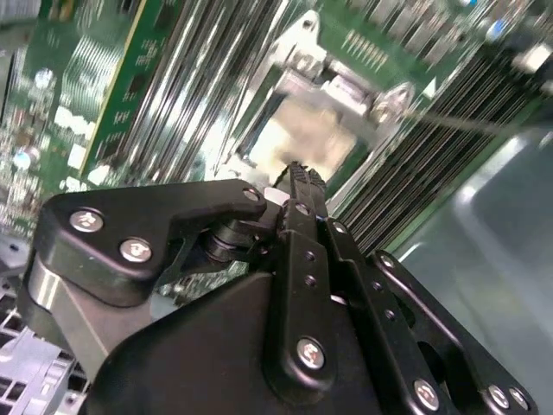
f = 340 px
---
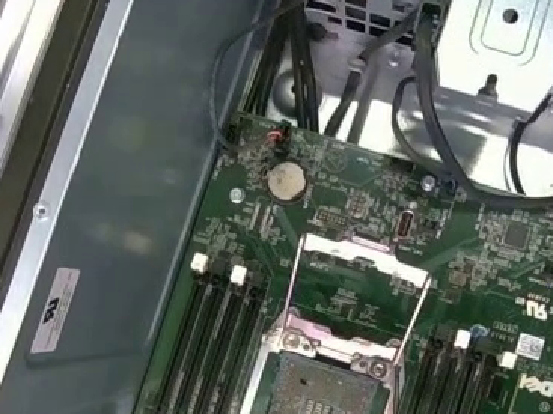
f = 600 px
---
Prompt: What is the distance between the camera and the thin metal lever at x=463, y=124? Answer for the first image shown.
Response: approx. 171 mm

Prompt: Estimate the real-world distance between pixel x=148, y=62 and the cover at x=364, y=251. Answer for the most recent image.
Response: approx. 148 mm

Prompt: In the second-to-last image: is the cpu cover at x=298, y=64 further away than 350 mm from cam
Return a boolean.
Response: false

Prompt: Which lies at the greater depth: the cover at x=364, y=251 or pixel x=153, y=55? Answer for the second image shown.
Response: the cover at x=364, y=251

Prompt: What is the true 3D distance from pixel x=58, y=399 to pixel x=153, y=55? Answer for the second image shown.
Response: approx. 131 mm

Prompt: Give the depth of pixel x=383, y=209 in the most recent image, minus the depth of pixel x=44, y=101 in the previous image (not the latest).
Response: 147 mm

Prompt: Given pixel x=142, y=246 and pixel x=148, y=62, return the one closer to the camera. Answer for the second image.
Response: pixel x=148, y=62

